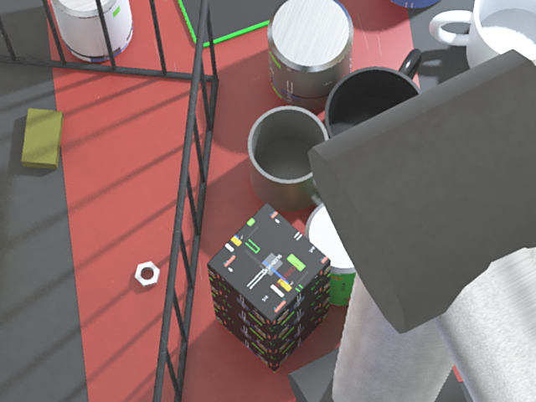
Give me the depth of the spot at 342,300. 1.92 metres
Tell me the distance between the camera and the box at pixel 270,286. 1.75 metres
Could you estimate how far the mug at pixel 497,25 is from the camera? 2.01 metres
How much distance separates the camera from the nut at pixel 151,281? 1.94 metres
What distance is there between the nut at pixel 151,281 and the mug at pixel 497,25? 0.39 metres
What distance is there between the box at pixel 270,286 and the spot at 257,18? 0.35 metres
Find the real distance, not the image one, between the spot at 286,80 and the can at pixel 309,50. 0.05 metres
